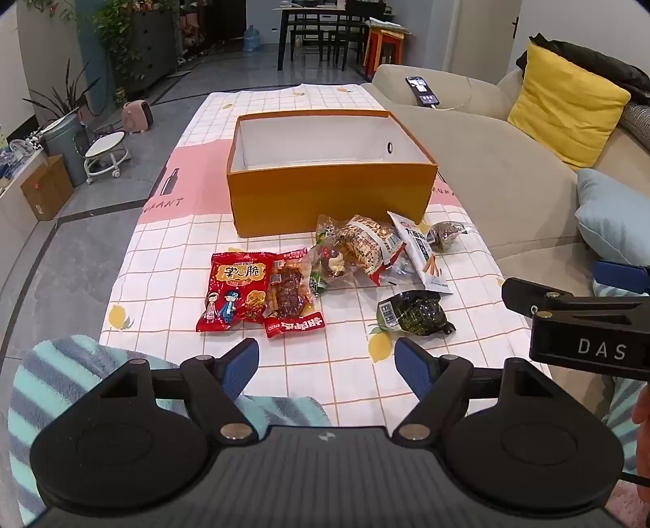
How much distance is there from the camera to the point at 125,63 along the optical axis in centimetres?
187.4

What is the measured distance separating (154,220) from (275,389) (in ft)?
1.210

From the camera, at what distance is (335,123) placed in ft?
1.756

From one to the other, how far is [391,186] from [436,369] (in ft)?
1.176

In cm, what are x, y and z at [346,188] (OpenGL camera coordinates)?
(2.7, 11.4, -40.7)

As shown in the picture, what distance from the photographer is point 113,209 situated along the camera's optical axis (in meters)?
1.118

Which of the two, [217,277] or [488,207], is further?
[488,207]

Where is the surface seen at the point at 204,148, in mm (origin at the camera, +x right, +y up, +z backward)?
(-288, 291, -635)

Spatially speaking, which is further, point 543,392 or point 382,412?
point 382,412

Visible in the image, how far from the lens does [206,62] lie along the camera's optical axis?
3.254 meters

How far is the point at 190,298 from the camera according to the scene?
369 mm

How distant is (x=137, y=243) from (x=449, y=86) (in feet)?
3.904

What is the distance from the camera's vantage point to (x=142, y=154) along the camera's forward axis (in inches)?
56.82

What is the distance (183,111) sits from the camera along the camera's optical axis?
6.195 ft

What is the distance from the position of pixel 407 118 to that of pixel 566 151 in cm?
57.7

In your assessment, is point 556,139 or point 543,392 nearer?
point 543,392

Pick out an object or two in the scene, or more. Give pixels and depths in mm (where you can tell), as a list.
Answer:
- red packet (234, 291): 352 mm
- clear-fronted meat snack (291, 299)

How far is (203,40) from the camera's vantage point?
12.468ft
